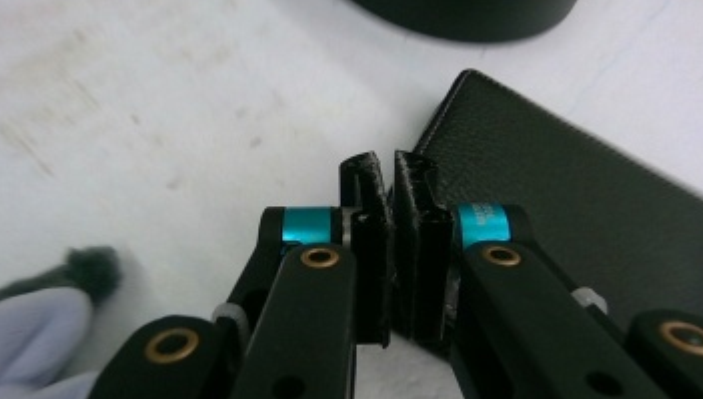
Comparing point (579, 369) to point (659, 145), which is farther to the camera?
point (659, 145)

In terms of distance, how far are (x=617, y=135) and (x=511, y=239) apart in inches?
5.32

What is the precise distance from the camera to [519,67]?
0.201 metres

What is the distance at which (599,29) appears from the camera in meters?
0.223

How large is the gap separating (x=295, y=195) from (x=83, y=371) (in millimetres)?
82

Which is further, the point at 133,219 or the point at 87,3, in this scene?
the point at 87,3

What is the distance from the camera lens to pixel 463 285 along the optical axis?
0.078 m

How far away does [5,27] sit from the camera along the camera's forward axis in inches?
6.73

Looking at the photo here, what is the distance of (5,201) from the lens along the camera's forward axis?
13.8 centimetres

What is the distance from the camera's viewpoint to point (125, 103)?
16.2cm

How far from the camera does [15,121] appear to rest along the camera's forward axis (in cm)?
15.2

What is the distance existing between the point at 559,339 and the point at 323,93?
0.140m

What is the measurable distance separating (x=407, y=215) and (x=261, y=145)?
3.31 inches

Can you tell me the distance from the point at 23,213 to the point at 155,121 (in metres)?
0.052

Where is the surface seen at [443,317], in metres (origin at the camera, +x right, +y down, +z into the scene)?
(0.020, 0.025, 0.092)

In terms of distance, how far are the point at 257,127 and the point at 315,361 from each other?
124 millimetres

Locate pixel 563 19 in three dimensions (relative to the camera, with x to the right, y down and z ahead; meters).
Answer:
(0.107, -0.091, 0.221)

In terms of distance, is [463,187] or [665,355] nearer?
[665,355]

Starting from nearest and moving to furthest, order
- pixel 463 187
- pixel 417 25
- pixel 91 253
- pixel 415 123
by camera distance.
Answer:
1. pixel 91 253
2. pixel 463 187
3. pixel 415 123
4. pixel 417 25

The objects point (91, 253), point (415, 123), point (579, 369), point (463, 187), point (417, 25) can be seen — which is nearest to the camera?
point (579, 369)

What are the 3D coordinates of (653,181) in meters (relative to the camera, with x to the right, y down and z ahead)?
(0.110, -0.006, 0.158)

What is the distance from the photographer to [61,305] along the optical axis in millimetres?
91

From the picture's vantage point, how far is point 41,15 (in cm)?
17.6
